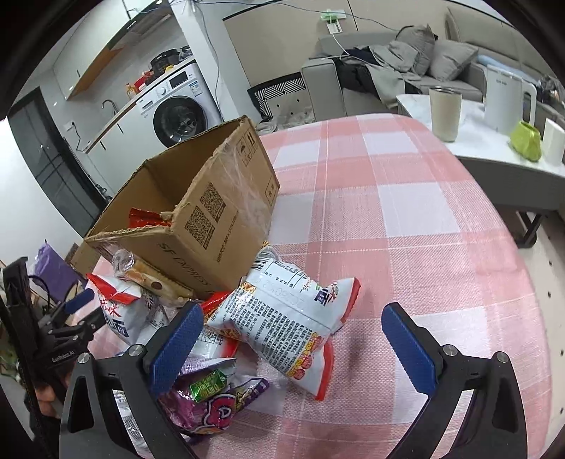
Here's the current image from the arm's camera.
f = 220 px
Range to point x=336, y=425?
9.9 centimeters.
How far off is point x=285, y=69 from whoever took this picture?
144.6 centimeters.
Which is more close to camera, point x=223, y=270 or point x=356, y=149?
Point x=223, y=270.
